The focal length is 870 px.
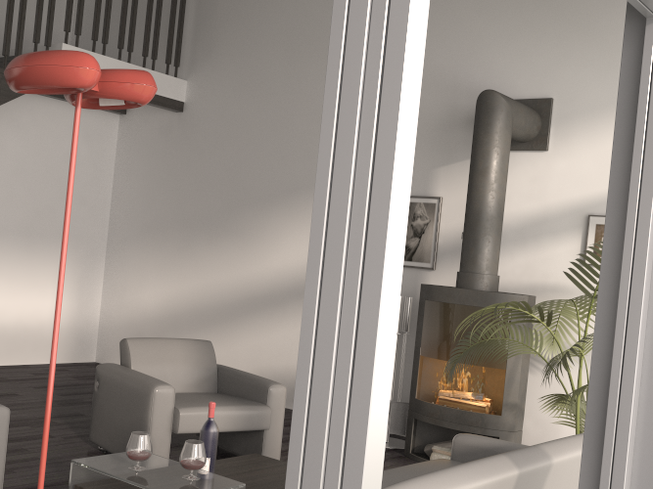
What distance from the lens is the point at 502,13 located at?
6686 mm

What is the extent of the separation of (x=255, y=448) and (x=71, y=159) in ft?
11.4

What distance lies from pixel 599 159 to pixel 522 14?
4.25 ft

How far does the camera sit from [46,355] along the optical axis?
8.77 meters

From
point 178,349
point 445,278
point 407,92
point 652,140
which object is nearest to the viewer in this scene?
point 407,92

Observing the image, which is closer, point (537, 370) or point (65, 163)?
point (537, 370)

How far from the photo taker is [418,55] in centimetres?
138

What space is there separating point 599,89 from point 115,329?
5457 millimetres

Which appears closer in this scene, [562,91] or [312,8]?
[562,91]

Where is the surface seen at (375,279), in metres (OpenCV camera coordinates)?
(0.08, 0.05, 1.36)

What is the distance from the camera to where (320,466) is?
4.55ft

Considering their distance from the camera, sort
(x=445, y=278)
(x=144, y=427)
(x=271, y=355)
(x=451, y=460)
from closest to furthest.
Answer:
(x=451, y=460) → (x=144, y=427) → (x=445, y=278) → (x=271, y=355)

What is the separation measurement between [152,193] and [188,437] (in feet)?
11.6

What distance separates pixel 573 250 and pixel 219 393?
268cm

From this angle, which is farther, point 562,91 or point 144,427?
point 562,91

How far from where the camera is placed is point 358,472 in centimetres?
135

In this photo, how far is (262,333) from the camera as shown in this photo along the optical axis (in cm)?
788

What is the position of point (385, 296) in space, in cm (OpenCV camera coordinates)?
(9, 8, 135)

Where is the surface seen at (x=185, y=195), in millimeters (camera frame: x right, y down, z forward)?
(-1405, -492, 8614)

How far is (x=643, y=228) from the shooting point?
104 inches

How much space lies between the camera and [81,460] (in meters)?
3.78

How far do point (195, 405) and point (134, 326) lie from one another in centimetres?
409

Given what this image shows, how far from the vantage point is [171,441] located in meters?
5.87
